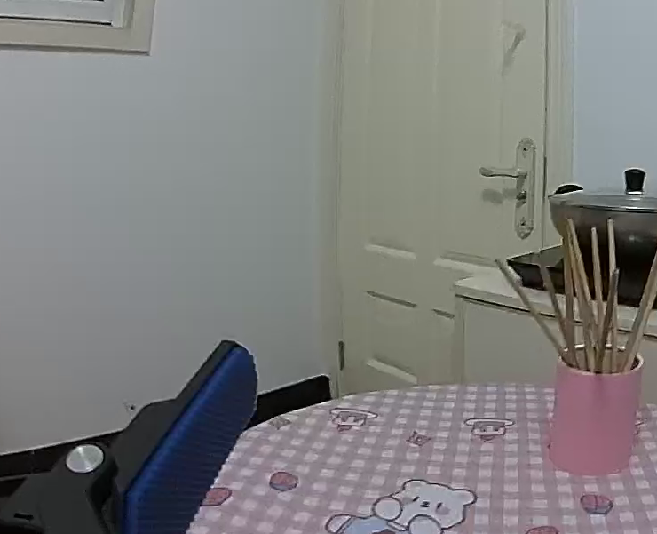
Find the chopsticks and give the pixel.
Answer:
(593,295)

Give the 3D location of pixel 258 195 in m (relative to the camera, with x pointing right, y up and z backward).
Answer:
(-0.240, 0.236, -1.852)

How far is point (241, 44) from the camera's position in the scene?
1709 mm

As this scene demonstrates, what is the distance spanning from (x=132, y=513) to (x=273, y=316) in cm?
190.0

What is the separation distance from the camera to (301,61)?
1.841 metres

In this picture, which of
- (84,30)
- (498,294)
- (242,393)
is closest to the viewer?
(242,393)

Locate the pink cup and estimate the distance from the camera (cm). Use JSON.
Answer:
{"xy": [593, 417], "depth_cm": 42.6}

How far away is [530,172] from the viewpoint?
1280 millimetres

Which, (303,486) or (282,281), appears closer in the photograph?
(303,486)

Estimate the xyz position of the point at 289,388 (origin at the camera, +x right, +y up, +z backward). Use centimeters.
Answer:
(-15.8, -45.4, -203.8)

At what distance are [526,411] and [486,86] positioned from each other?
102.6 cm

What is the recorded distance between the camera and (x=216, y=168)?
174.7 cm

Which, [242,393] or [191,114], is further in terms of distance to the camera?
[191,114]

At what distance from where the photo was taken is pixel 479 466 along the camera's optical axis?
483 mm

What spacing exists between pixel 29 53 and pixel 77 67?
0.528ft

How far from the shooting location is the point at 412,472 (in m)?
0.485

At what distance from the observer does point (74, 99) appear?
4.722 feet

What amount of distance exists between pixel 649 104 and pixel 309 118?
119.6 centimetres

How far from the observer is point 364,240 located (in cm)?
184.3
